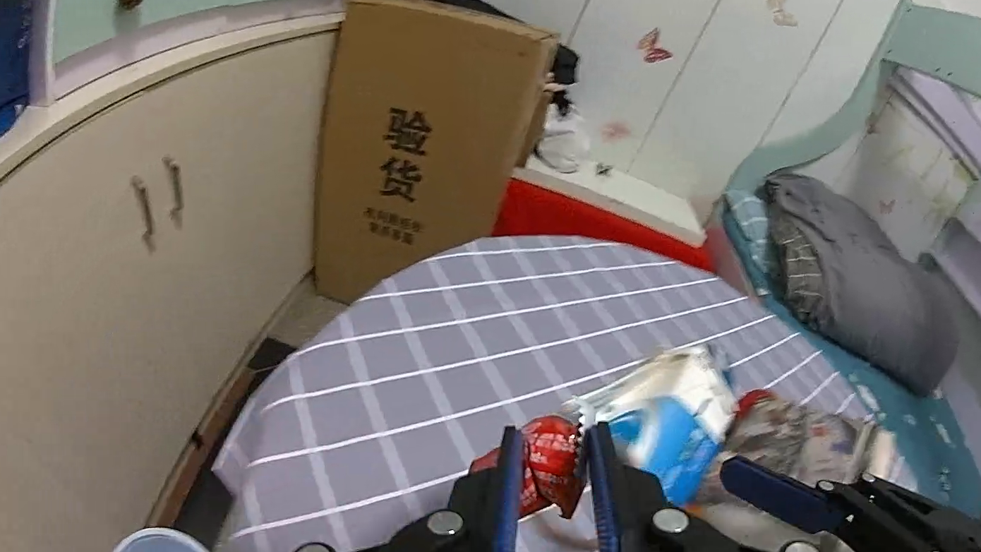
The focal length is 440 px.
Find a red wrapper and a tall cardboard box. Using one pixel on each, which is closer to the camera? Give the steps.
Red wrapper: at (550, 480), depth: about 11.5 cm
Tall cardboard box: at (433, 101), depth: about 78.6 cm
Compare the depths: 11.5 < 78.6
Answer: red wrapper
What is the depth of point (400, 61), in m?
0.73
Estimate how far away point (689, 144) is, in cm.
146.6
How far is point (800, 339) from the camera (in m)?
0.45
